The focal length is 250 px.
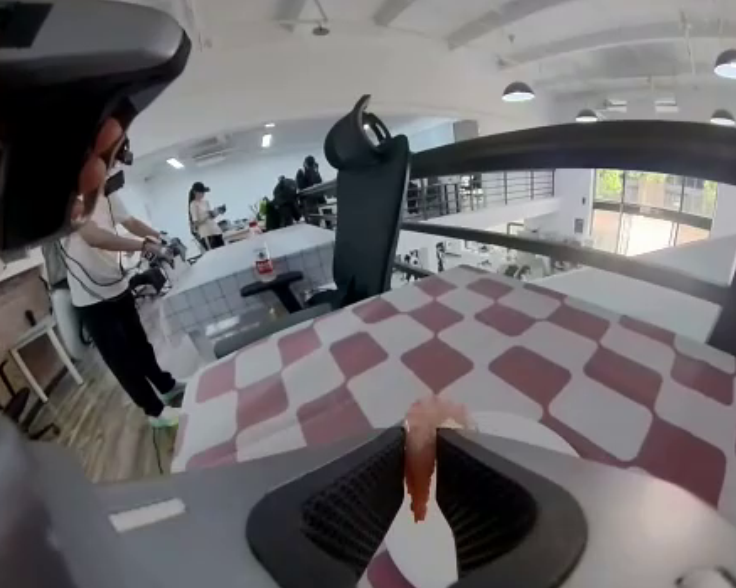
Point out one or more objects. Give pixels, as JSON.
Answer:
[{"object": "plate", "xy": [418, 548]}]

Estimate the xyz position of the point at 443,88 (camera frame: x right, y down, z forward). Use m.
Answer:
(1.149, -3.581, 3.585)

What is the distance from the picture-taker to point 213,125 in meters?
3.05

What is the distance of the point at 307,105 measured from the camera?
3277 mm

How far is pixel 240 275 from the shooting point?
944mm

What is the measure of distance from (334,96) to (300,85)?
516 mm

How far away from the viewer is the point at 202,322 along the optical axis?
3.005 ft

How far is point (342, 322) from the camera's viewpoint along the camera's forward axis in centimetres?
42.3

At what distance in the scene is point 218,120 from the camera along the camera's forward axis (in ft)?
9.96

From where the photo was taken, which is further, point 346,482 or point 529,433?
point 529,433

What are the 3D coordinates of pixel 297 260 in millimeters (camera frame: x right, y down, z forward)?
(-285, -134, 1028)

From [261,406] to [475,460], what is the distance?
0.903ft

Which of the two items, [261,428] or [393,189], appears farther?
[393,189]

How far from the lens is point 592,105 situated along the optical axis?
3169 mm

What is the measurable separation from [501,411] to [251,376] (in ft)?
1.02

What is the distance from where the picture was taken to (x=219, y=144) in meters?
4.49

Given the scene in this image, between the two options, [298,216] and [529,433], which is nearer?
[529,433]

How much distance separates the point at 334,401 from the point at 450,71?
5281mm
